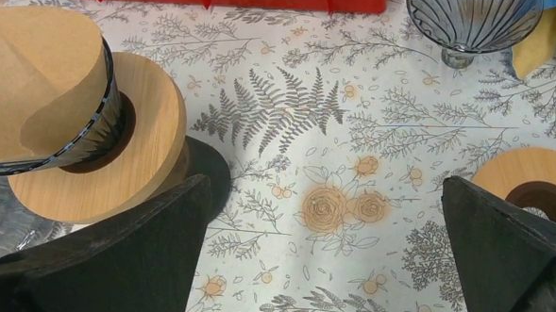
Advance the TCP 7 centimeters along its approach direction: would it remain short of the wooden stand at (72, 194)? Answer in JSON.
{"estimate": false}

The wooden stand at (72, 194), relative to the gripper: left side or right side? Answer in JSON.
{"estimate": "left"}

